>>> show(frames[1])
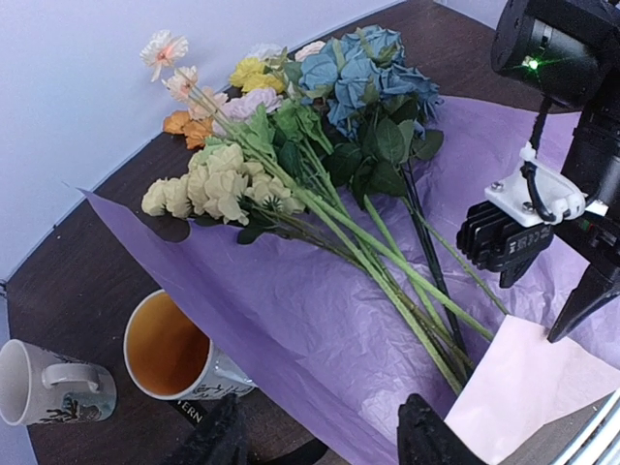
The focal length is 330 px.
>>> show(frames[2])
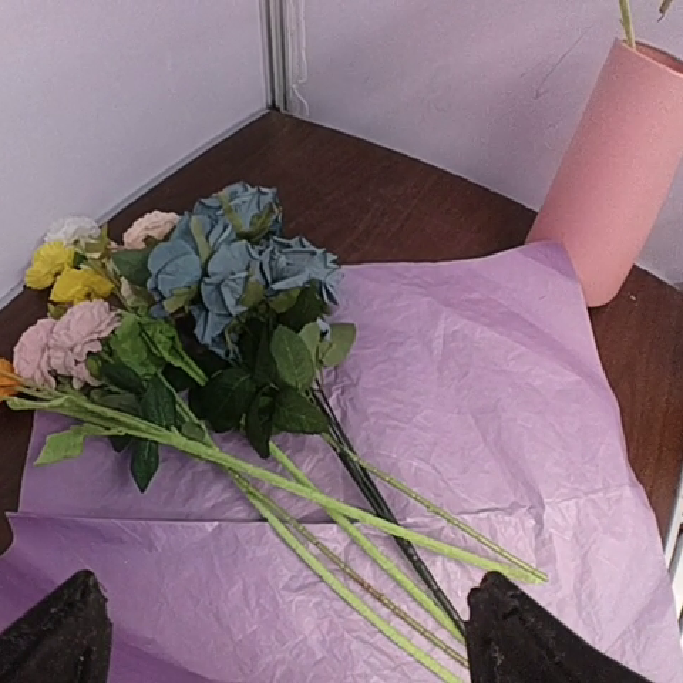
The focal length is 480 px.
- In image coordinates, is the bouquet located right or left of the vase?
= left
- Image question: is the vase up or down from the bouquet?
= up
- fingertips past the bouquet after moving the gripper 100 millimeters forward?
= no
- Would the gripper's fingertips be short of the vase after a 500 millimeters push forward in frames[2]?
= no
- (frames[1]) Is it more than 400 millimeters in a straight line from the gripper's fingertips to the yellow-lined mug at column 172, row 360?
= no
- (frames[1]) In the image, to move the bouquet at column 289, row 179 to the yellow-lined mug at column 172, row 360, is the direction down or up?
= down
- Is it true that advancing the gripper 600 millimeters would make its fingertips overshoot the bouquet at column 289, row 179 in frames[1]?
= yes
